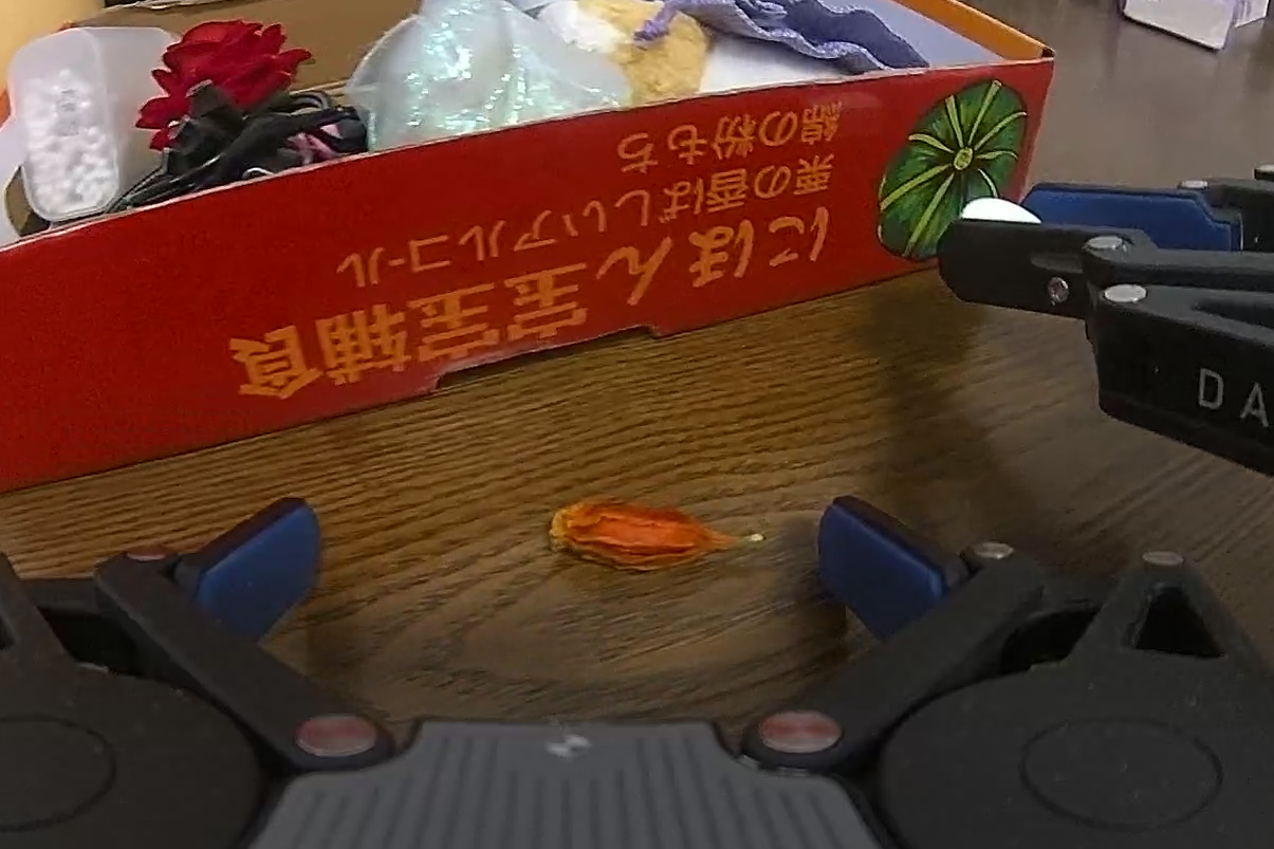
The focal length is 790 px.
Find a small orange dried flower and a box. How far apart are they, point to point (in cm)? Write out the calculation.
Small orange dried flower: pixel (607, 531), depth ≈ 15.2 cm
Box: pixel (331, 288), depth ≈ 16.6 cm
Offset across the image ≈ 7.6 cm
Depth offset = 16.6 − 15.2 = 1.4 cm
Total distance = √(offset across the image² + depth offset²) = √(7.6² + 1.4²) = 7.7 cm
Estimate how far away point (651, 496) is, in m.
0.171
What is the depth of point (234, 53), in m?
0.228
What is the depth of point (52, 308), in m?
0.144
